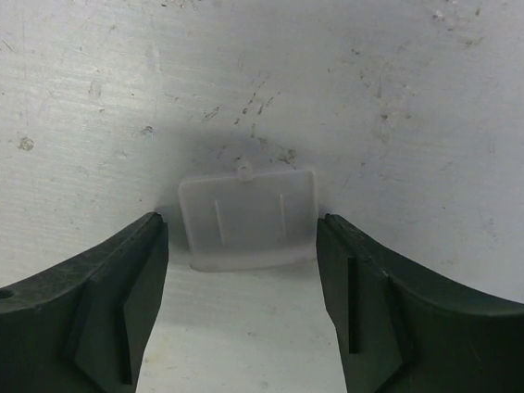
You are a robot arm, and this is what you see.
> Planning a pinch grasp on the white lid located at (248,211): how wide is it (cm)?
5.0 cm
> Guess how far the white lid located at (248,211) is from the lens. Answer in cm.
14.9 cm
